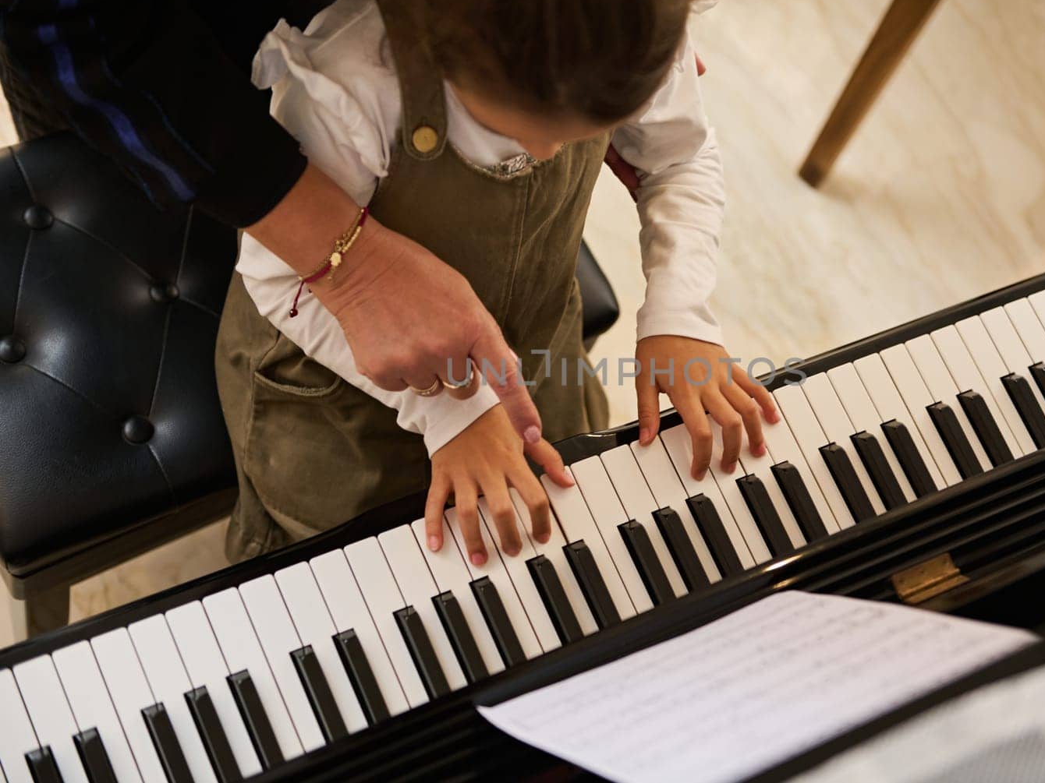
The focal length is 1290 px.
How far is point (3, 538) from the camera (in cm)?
90.4
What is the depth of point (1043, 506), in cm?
81.5
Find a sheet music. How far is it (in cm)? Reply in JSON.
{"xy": [750, 689], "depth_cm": 64.9}
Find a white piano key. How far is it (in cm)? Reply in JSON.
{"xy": [281, 652], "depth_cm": 78.4}
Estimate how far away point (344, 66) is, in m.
0.767
